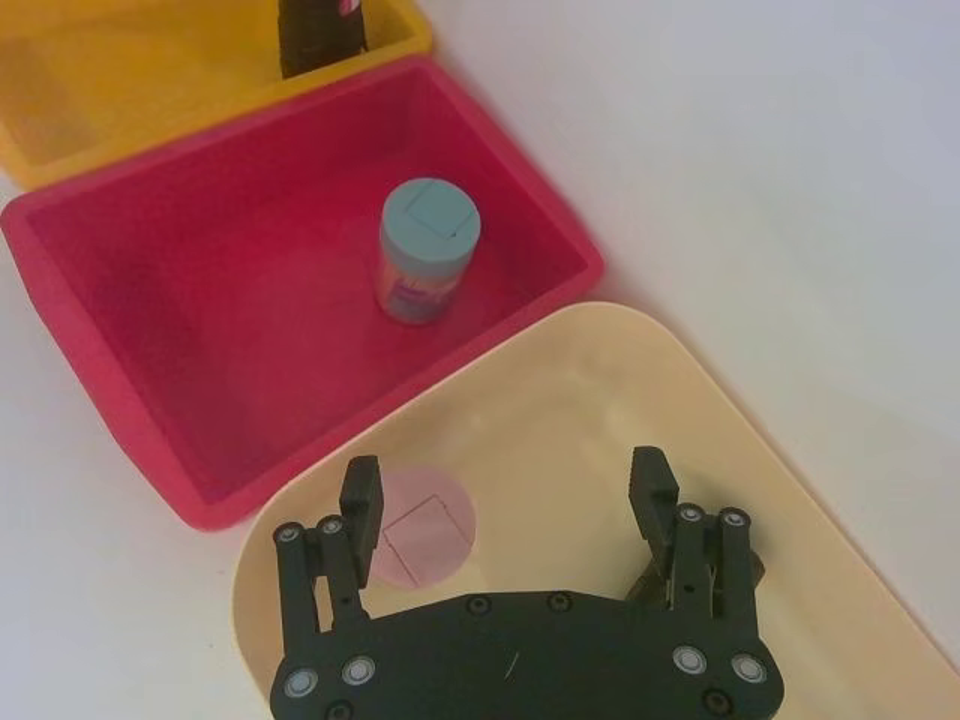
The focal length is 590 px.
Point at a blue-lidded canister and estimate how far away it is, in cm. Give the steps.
Pixel: (431, 218)
Opposite edges: (381, 248), (471, 253)
Apparent span = sqrt((471 - 381)^2 + (253 - 248)^2) = 90 px
Physical span: about 4.5 cm
Depth = focal length * physical span / apparent span = 590 * 4.5 / 90 = 29.5 cm
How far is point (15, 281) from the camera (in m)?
0.314
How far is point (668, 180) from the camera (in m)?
0.282
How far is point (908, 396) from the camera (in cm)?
23.2
